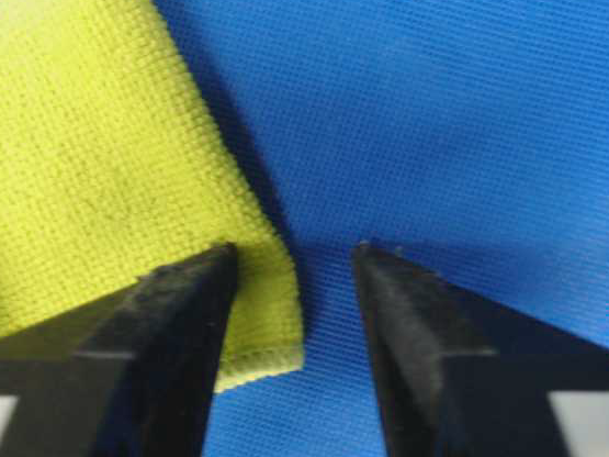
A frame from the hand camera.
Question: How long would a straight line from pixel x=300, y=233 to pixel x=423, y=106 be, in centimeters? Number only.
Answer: 4.0

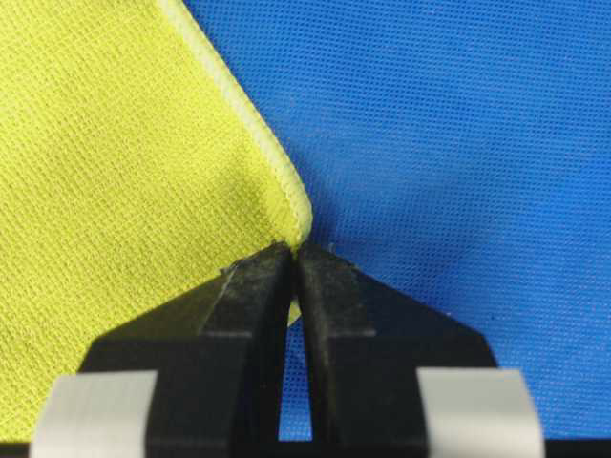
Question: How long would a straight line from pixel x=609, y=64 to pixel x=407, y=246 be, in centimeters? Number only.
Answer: 7.1

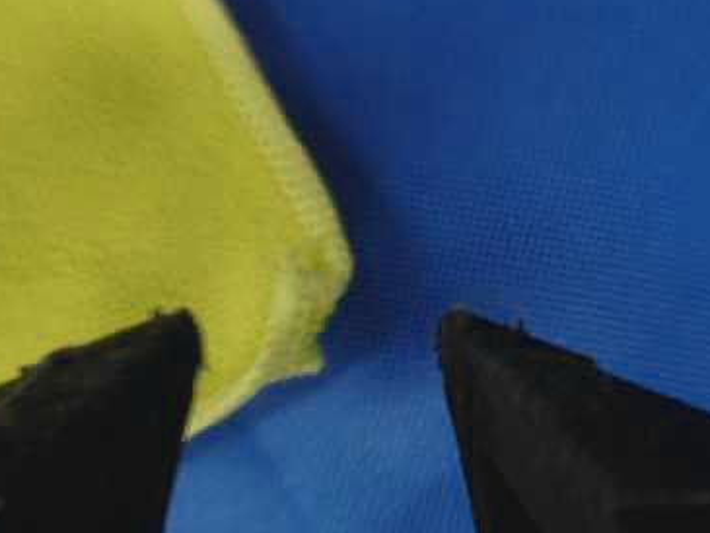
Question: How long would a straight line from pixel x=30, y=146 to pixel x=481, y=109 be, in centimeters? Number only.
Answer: 8.2

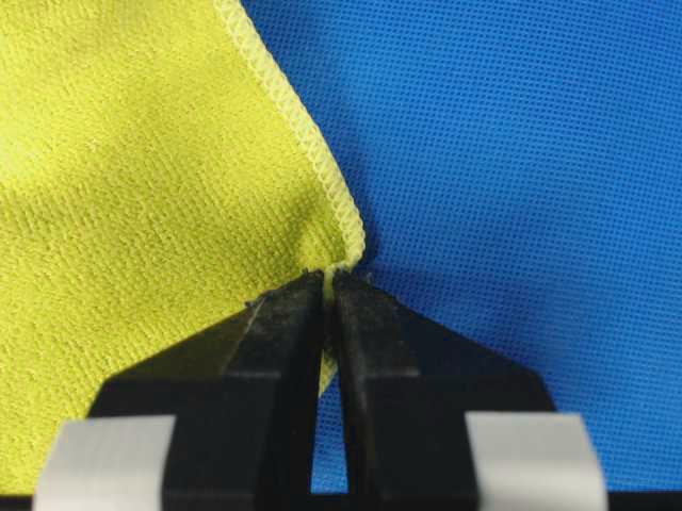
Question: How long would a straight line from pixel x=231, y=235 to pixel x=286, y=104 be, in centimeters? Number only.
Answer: 3.6

